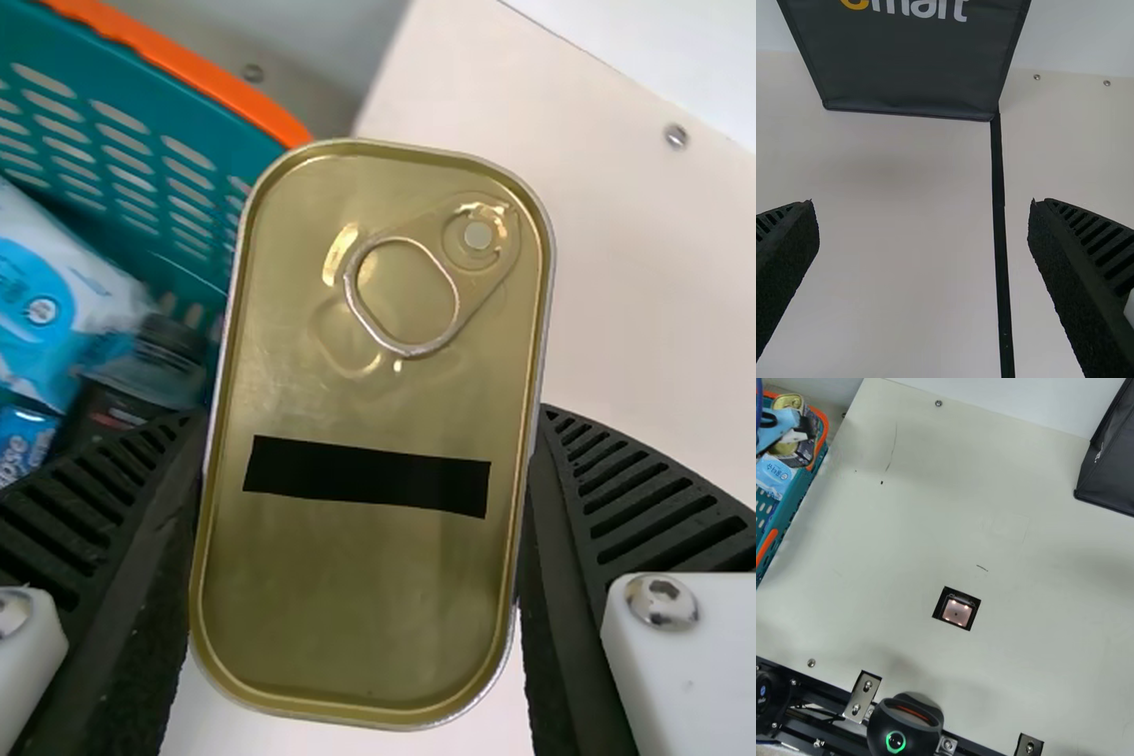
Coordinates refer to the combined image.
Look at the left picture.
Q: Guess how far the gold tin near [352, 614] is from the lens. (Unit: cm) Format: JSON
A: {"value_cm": 11.1}
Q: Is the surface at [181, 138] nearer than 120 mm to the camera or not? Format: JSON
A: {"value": false}
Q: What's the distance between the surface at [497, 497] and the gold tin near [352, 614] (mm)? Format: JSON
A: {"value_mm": 33}
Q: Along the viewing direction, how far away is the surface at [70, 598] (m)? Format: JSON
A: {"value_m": 0.080}
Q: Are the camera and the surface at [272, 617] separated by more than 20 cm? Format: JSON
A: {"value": false}
